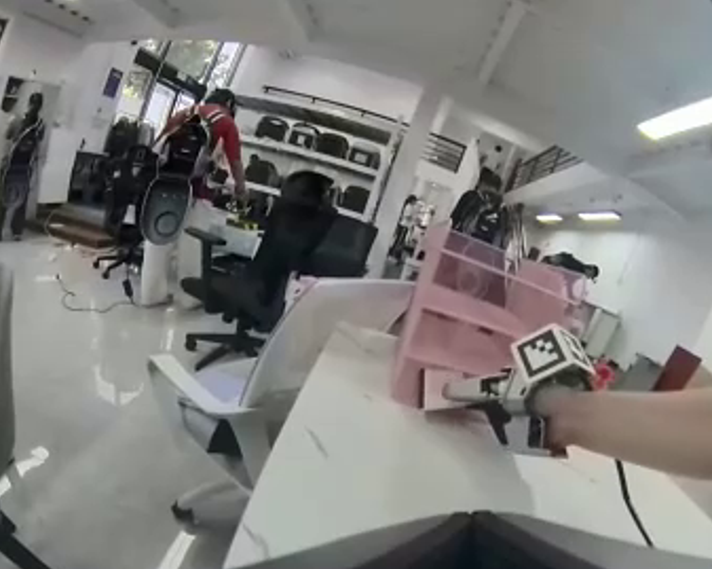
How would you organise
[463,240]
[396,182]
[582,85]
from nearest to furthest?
[463,240] → [582,85] → [396,182]

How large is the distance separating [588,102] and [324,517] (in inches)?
144.67

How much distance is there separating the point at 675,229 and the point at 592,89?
2555 mm

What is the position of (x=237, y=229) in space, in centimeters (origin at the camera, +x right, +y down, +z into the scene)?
(-93.7, -44.4, 266.2)

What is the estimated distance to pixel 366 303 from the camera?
2.313 feet

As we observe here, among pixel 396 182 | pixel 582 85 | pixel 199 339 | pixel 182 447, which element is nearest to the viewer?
pixel 182 447

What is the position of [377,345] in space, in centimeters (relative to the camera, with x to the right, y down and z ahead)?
(4.3, 13.1, 68.9)

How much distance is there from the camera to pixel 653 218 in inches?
136.80

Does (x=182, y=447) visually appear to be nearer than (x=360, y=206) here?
Yes

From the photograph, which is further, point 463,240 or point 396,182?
point 396,182

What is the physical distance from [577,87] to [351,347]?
3252mm

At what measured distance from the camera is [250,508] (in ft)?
0.782

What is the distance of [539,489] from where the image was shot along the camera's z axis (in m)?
0.305

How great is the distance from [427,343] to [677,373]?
394.2 centimetres

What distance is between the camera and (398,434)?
1.271 feet

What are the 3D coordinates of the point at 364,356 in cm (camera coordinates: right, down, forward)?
(1.3, 13.7, 61.7)

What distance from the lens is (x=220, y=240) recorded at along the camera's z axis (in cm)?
158.1

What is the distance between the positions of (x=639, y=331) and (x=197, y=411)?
4.807 metres

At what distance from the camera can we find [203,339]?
1.916m

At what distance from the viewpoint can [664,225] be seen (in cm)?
324.9

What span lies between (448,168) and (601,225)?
421.6 centimetres

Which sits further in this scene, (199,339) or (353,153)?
(353,153)

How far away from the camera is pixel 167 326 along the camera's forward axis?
2.196 m
